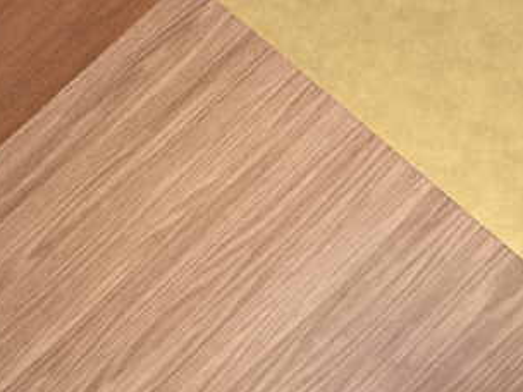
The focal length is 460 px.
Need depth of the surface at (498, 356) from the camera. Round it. 33 cm
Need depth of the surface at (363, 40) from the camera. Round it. 129 cm
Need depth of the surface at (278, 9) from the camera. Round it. 141 cm
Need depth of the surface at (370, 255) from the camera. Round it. 38 cm
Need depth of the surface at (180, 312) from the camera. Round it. 42 cm
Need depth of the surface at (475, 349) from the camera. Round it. 33 cm
